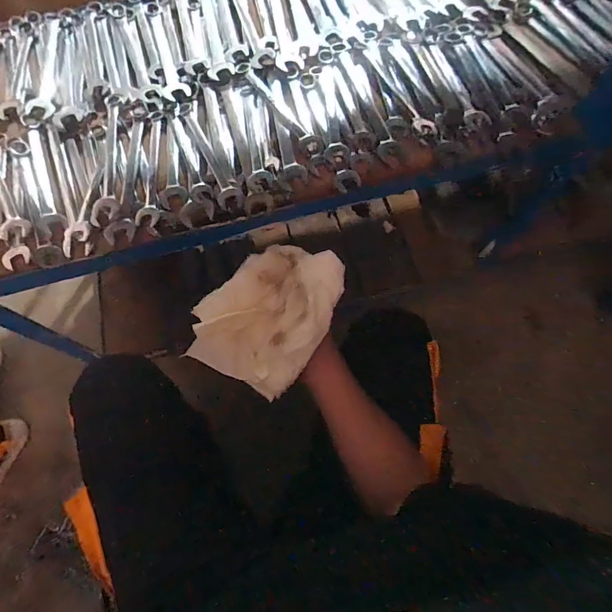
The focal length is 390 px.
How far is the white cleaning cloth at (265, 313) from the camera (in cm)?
54.9
